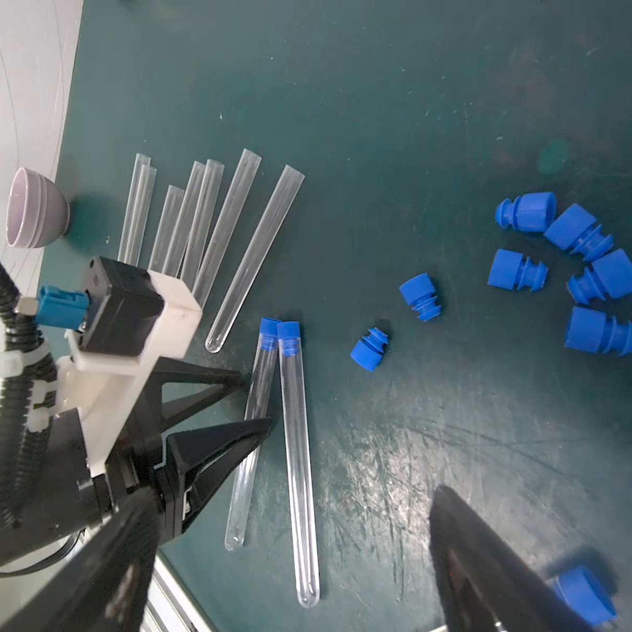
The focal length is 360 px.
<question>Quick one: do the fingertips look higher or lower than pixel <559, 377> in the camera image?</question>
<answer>Lower.</answer>
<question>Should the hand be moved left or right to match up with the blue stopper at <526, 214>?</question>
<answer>Right.</answer>
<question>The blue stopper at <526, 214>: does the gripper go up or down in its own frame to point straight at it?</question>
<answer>Up.</answer>
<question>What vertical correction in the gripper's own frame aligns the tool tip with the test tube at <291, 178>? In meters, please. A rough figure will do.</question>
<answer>0.05 m up.</answer>
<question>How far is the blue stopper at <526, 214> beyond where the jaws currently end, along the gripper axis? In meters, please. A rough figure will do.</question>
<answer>0.09 m.</answer>
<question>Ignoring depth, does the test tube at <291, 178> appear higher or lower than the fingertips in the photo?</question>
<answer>Higher.</answer>
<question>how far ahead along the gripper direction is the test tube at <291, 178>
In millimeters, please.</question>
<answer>215 mm.</answer>
